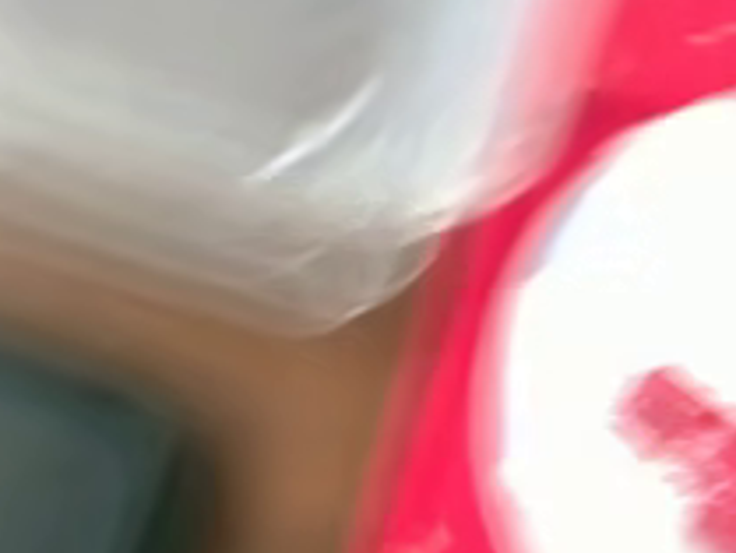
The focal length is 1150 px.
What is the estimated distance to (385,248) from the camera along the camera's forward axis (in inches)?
12.35

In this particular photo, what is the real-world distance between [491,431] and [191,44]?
13.2 cm

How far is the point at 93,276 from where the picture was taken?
0.298m

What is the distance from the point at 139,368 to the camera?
0.299 m

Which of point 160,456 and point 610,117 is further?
point 610,117

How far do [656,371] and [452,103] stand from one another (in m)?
0.095

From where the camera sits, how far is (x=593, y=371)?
32.1 cm

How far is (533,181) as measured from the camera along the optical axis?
323 mm

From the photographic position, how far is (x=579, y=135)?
330mm

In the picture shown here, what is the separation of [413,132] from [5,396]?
0.126m

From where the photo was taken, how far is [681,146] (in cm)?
31.8

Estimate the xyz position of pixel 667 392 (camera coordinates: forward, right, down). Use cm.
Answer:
(32.0, 8.5, 3.3)

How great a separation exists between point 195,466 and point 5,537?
48 mm

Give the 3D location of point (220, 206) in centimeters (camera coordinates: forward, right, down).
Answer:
(30.3, -3.8, -1.9)

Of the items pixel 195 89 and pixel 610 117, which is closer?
pixel 195 89

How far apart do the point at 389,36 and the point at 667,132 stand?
0.082 metres

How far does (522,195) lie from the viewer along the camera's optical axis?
32.1 cm

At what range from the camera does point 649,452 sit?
0.318 metres

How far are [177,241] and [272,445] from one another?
0.059 m

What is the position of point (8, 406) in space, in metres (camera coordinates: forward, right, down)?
(0.287, -0.088, 0.032)

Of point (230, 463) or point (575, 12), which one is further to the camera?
point (575, 12)
